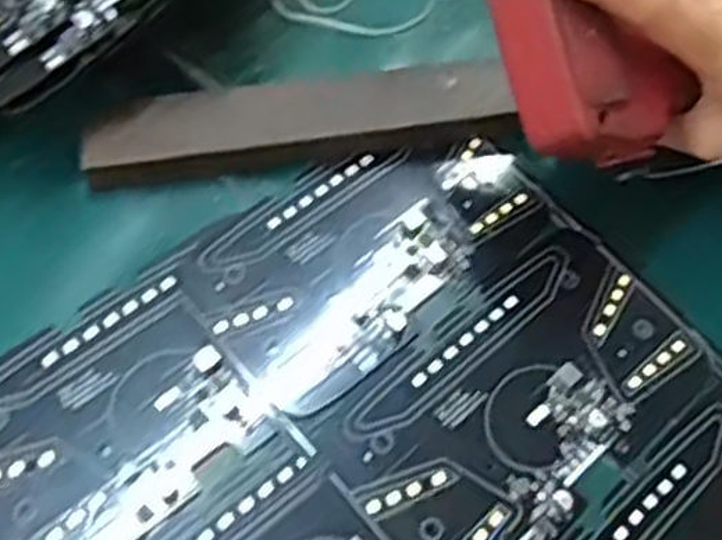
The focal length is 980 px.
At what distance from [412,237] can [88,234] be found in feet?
0.389

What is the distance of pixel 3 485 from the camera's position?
1.073 ft

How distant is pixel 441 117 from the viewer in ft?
1.252

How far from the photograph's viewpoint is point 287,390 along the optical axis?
341 mm

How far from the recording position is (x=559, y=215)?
0.377 m

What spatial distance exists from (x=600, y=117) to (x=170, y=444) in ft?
0.573

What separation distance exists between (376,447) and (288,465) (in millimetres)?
29

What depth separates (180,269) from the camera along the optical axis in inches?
14.20

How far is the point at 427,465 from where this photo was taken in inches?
13.01

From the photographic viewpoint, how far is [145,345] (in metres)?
0.349

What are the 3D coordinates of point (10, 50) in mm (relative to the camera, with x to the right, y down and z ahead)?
(-118, -75, 337)

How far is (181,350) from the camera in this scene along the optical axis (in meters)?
0.348

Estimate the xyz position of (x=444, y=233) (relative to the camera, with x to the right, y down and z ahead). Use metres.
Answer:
(0.032, -0.014, 0.370)

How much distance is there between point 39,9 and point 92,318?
4.23 inches

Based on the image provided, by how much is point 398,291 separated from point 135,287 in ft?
0.304

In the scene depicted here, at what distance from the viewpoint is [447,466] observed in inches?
13.01

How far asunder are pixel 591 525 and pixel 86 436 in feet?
0.542

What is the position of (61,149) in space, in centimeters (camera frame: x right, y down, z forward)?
(-11.3, -4.7, 38.0)
